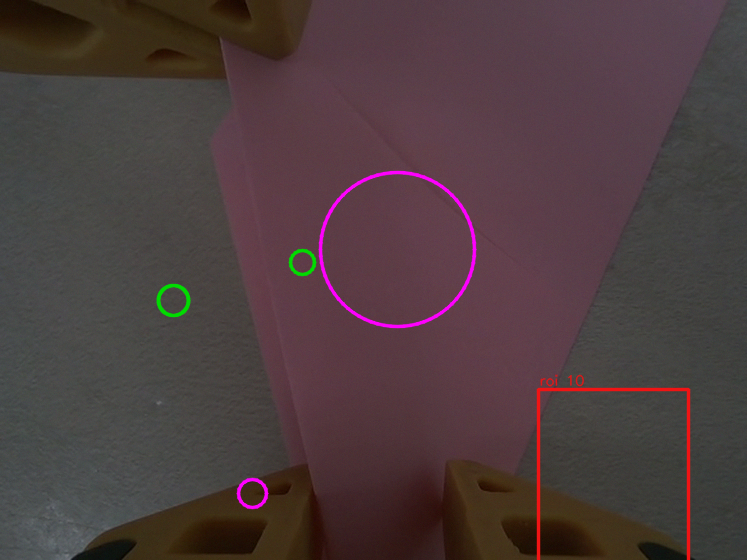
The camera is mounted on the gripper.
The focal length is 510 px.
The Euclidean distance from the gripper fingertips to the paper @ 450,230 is 5 cm.
